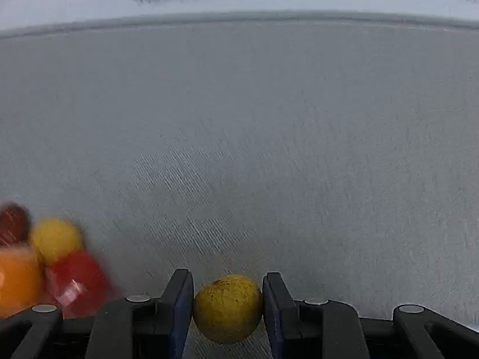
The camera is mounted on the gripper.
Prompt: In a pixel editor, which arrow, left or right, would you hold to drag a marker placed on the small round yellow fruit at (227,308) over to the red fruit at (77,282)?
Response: left

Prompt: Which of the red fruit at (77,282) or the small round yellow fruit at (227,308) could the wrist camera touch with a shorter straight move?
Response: the small round yellow fruit

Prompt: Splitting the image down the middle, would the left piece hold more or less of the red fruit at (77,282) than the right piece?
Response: more

